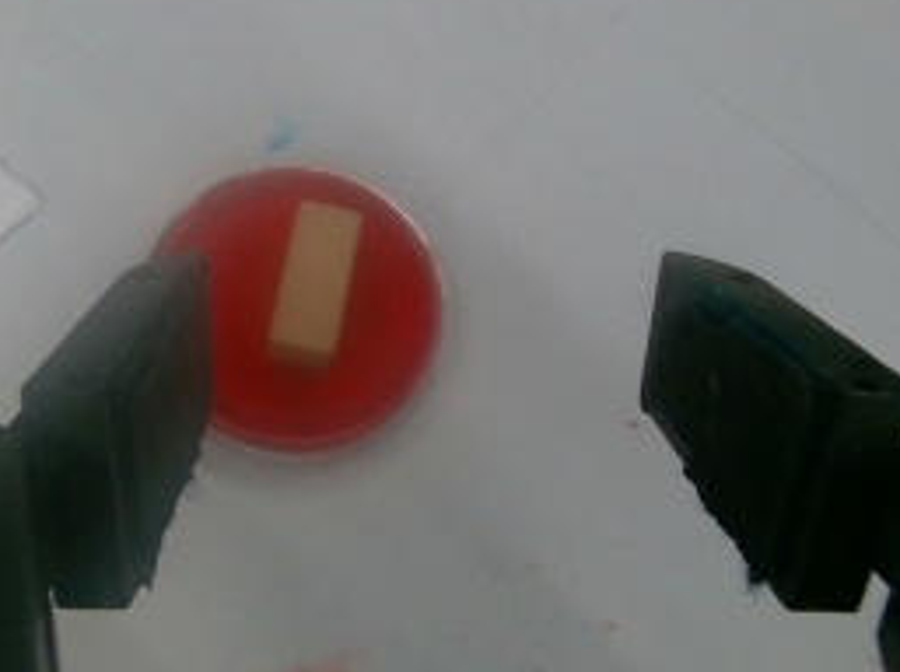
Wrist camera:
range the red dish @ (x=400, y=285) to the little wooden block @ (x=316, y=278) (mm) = 34
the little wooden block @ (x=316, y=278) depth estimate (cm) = 17.4
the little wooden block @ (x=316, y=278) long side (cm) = 3.8
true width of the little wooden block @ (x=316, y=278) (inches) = 0.6
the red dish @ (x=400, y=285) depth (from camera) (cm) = 20.2
